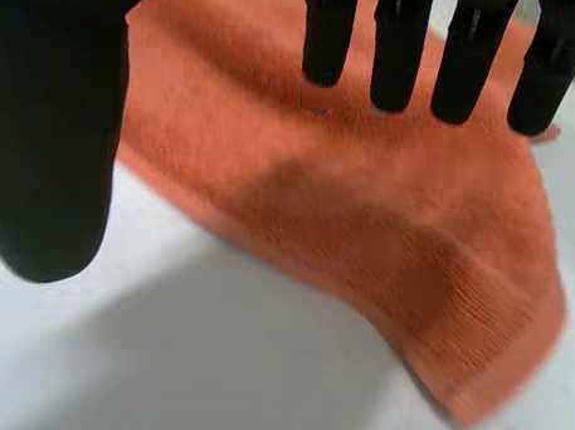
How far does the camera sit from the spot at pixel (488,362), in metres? 0.190 metres
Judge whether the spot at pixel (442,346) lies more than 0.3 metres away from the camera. no
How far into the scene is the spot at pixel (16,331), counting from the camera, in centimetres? 14.0 centimetres
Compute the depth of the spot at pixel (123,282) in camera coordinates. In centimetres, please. 16.3 centimetres
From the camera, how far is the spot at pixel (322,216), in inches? 8.5 inches
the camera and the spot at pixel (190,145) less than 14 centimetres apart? no
